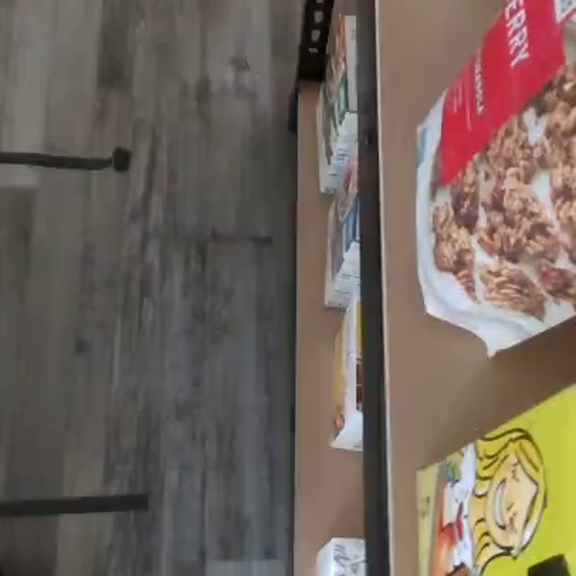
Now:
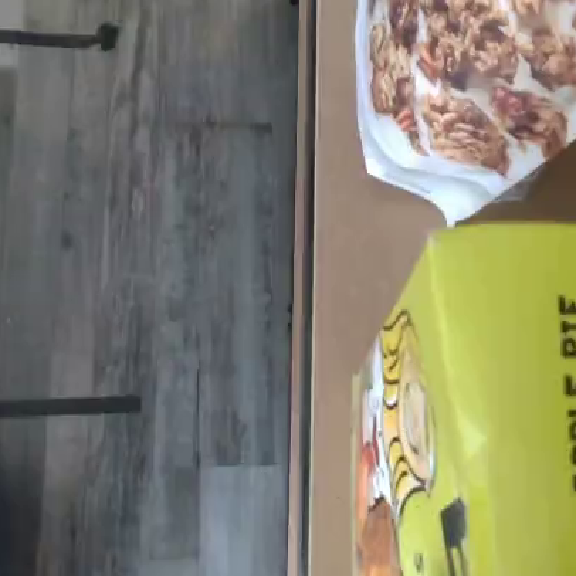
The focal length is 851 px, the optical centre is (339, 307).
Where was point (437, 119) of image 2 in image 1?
[492, 280]
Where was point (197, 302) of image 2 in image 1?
[203, 404]
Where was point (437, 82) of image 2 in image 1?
[494, 256]
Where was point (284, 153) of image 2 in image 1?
[283, 265]
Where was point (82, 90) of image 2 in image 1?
[97, 207]
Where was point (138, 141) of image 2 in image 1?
[148, 254]
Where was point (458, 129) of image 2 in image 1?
[508, 288]
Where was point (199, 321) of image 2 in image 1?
[204, 421]
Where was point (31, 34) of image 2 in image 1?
[50, 157]
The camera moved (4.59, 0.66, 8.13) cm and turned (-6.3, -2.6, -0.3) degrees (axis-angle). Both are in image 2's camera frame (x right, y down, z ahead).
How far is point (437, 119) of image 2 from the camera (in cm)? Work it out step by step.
Same point in image 1: (492, 280)
Lens distortion: small
Without the rotation = (492, 280) rotated by (6.3, 2.6, 0.3) degrees = (534, 186)
Disparity in x = 534 - 437 = 97 px
Pixels from centre = 534 - 339 = 195 px
Depth = (focal length · move right - pixels from centre · move ahead) / disparity = (851 · 4.59 - 195 · 8.13) / 97 = (3906.09 - 1585.35) / 97 = 2320.74 / 97 = 23.9 cm
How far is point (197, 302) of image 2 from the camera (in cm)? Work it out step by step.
Same point in image 1: (203, 404)
Lens distortion: small
Without the rotation = (203, 404) rotated by (6.3, 2.6, 0.3) degrees = (243, 309)
Disparity in x = 243 - 197 = 46 px
Pixels from centre = 243 - 339 = -96 px
Depth = (focal length · move right - pixels from centre · move ahead) / disparity = (851 · 4.59 - (-96) · 8.13) / 46 = (3906.09 - (-780.48)) / 46 = 4686.57 / 46 = 101.9 cm
